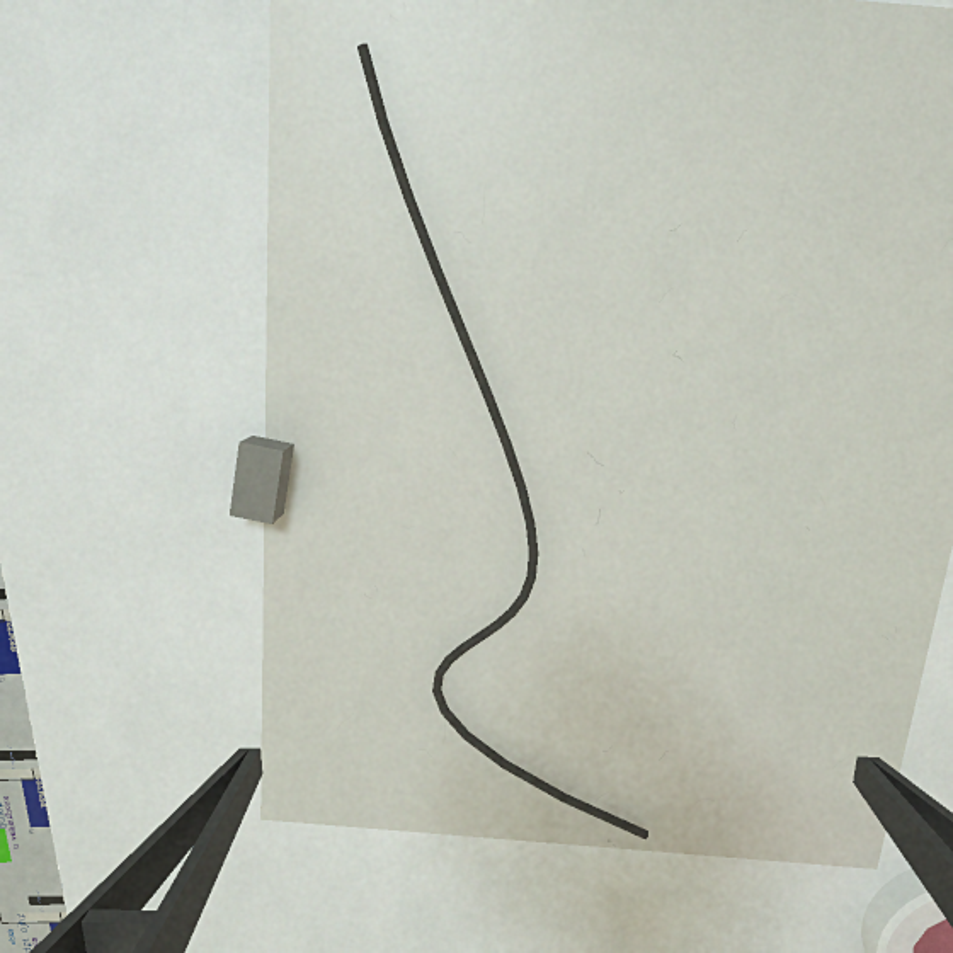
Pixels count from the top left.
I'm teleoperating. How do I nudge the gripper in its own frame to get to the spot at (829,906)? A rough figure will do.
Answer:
20 cm right / 29 cm down / 26 cm forward.
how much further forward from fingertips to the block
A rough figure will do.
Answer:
25 cm.
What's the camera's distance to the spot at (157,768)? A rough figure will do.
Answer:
41 cm.
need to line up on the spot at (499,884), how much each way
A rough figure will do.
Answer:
0 cm left / 28 cm down.
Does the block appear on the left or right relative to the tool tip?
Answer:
Left.
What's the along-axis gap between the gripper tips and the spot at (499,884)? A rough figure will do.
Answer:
26 cm.
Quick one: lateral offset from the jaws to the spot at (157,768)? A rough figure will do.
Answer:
20 cm left.
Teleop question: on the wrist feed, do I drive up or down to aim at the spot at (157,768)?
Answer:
Down.
